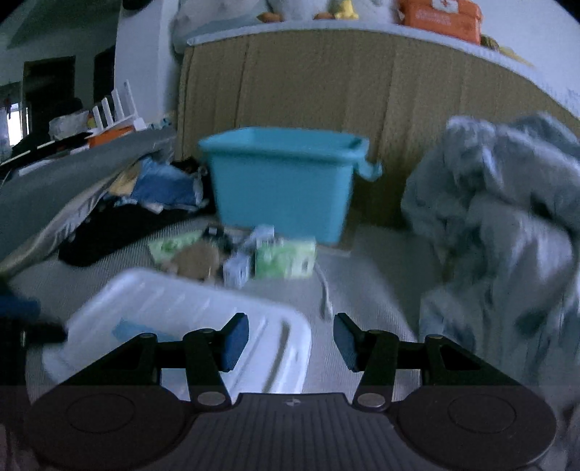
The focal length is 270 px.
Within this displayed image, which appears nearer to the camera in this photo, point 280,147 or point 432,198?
point 280,147

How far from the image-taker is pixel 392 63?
417 mm

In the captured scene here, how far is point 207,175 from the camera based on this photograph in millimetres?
569

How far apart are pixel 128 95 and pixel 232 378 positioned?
86.5cm

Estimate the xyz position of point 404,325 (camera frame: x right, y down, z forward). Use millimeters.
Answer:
(121, 73, 265)

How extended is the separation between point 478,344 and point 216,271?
0.304m

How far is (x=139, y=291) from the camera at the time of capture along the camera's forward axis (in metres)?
0.288

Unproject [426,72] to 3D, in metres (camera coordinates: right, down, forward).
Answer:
(0.276, -0.374, 0.401)

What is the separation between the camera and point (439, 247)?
35.8cm

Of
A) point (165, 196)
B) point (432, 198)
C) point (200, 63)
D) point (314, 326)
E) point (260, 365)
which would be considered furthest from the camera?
point (200, 63)

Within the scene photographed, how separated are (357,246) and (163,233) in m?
0.334

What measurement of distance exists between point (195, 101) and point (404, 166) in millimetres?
530

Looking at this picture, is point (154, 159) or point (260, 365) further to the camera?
point (154, 159)

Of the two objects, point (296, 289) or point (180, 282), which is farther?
point (296, 289)

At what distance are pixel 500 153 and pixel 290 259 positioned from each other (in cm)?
28.0

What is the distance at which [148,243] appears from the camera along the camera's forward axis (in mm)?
379

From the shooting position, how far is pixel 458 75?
377mm

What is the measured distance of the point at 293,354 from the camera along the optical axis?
0.740 feet

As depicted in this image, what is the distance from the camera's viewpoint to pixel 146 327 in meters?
0.240

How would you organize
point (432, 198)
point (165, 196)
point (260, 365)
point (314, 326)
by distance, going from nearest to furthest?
point (260, 365), point (314, 326), point (432, 198), point (165, 196)

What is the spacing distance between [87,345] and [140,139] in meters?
0.514

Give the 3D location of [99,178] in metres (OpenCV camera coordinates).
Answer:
(-0.389, -0.160, 0.432)

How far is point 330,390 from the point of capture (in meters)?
0.212
